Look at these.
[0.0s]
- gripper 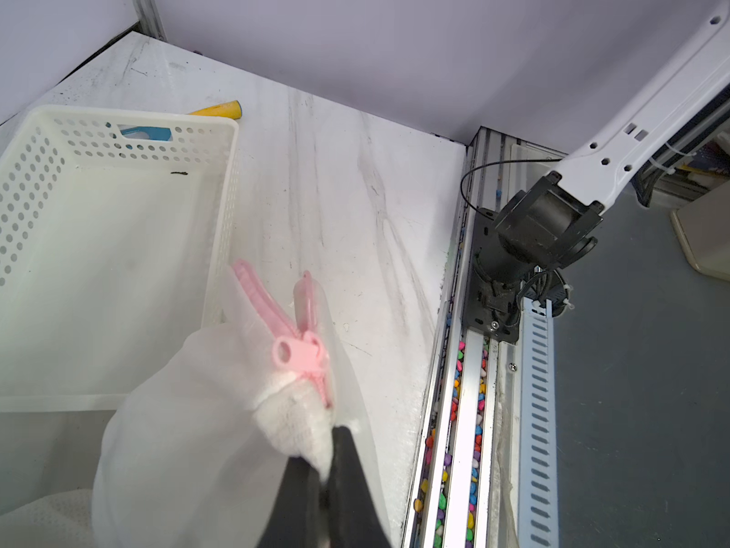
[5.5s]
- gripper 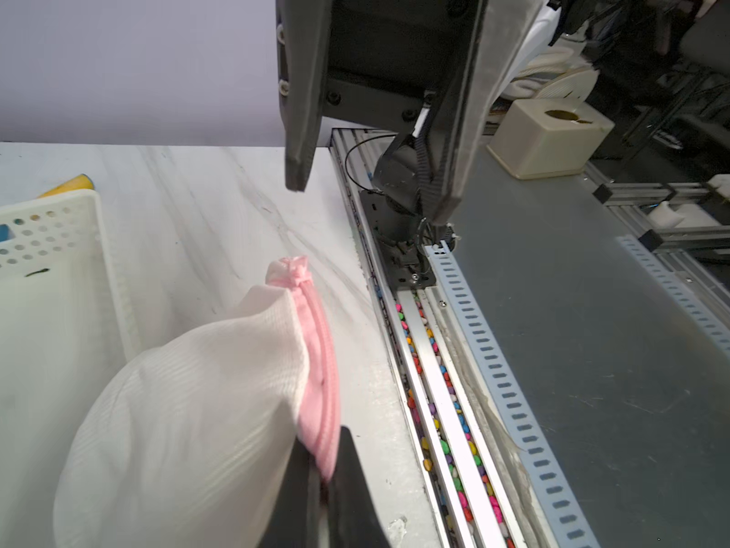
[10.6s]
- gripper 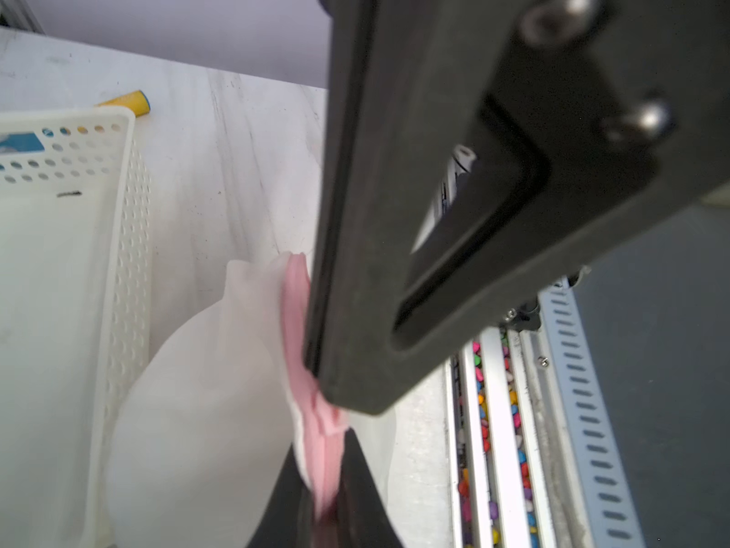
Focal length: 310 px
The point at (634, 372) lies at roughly 34.6cm from the camera.
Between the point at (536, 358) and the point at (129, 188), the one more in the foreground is the point at (129, 188).
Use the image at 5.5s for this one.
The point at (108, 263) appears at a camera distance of 28.0cm.
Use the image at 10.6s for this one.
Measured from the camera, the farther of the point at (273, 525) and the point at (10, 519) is the point at (10, 519).
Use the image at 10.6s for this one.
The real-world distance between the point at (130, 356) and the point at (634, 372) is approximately 46.2cm.
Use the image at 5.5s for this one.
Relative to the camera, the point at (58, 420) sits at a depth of 25.8cm.
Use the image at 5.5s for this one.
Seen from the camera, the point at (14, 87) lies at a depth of 44.5cm.
